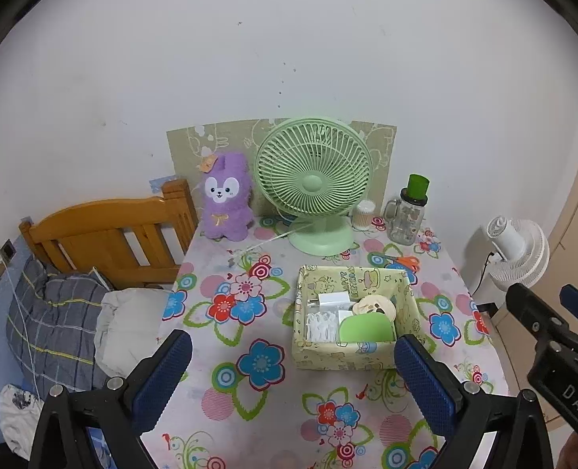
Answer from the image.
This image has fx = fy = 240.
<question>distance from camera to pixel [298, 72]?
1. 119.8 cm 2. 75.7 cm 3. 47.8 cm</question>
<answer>3</answer>
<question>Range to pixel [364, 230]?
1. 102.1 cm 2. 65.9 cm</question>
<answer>2</answer>
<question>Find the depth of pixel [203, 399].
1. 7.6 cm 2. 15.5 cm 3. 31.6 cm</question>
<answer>3</answer>
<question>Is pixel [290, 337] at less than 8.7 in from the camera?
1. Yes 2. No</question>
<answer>2</answer>
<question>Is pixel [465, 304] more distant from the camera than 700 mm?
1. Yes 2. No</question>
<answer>2</answer>
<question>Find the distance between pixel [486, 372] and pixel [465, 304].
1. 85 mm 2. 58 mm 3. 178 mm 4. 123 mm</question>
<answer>3</answer>
